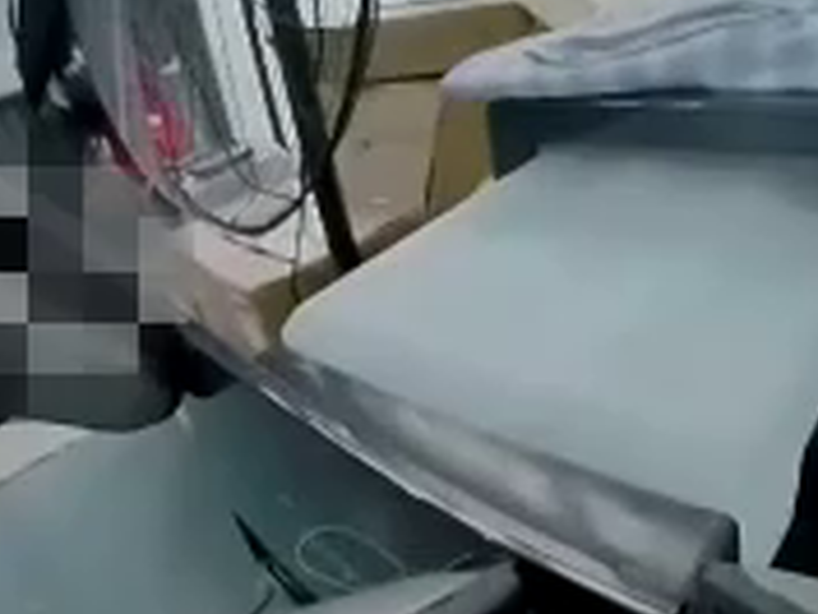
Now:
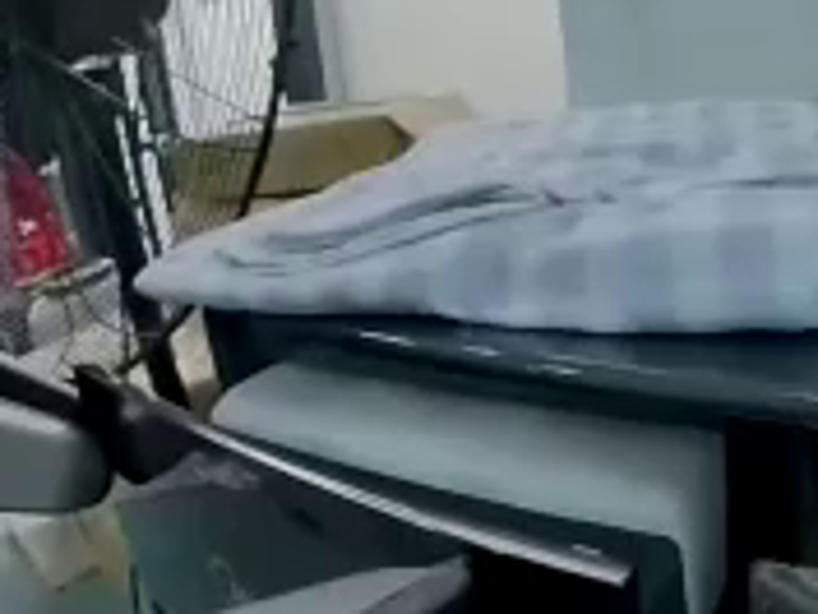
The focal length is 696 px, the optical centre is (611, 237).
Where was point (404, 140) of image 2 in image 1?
[533, 20]
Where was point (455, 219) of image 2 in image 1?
[714, 23]
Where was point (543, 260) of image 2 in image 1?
[778, 46]
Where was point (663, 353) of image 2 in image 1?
out of view
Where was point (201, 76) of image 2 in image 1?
out of view
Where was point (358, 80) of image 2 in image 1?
out of view
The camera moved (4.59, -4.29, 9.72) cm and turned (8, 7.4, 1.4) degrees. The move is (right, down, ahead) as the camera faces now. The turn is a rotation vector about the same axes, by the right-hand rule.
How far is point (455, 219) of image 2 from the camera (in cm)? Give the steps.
Match in image 1: (714, 23)
Lens distortion: small
Without the rotation = (714, 23) rotated by (-8, -7.4, -1.4) degrees = (618, 126)
Parallax in x = 618 - 455 = 163 px
Pixels from centre = 618 - 611 = 7 px
Depth = (focal length * move right - pixels from centre * move ahead) / parallax = (696 * 4.59 - 7 * 9.72) / 163 = (3194.64 - 68.04) / 163 = 3126.6 / 163 = 19.2 cm
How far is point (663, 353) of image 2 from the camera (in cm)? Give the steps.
Match in image 1: out of view, so can't triangulate
Depth: about 15.6 cm
